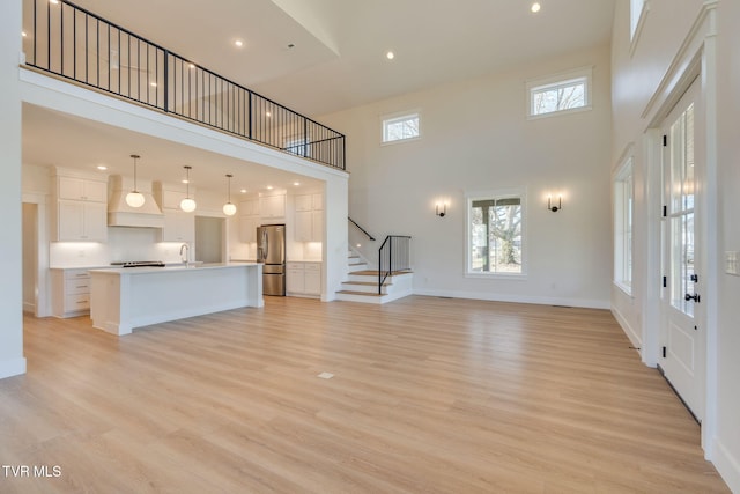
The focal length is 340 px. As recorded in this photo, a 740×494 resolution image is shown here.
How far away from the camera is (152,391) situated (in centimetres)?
286

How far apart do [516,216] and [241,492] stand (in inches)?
278

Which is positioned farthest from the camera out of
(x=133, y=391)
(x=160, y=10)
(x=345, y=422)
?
(x=160, y=10)

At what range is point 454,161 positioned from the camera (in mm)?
7965

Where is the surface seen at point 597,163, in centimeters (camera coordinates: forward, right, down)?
(650, 433, -159)

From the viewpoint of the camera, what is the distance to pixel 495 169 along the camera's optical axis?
749cm

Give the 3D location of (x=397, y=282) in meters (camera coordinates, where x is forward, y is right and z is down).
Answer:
(7.88, 0.63, 0.83)

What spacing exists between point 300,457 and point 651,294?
3.50 m

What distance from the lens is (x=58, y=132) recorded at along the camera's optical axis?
425 centimetres

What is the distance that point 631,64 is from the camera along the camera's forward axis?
413cm

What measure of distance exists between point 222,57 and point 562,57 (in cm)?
711

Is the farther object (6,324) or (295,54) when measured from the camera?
(295,54)

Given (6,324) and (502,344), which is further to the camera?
(502,344)

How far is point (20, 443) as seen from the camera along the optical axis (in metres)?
2.11

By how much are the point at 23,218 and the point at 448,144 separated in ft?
28.6

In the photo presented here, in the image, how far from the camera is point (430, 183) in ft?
27.1

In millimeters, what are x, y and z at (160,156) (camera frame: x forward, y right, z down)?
(5441, -3352, -1440)

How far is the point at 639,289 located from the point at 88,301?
8527mm

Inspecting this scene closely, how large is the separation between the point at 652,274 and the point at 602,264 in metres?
3.57

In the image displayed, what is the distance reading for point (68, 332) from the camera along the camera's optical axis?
4.88m

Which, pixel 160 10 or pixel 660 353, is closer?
pixel 660 353

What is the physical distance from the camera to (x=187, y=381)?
3.09 metres

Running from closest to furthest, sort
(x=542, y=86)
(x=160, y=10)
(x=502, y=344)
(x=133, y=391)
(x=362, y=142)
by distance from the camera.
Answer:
(x=133, y=391) → (x=502, y=344) → (x=160, y=10) → (x=542, y=86) → (x=362, y=142)
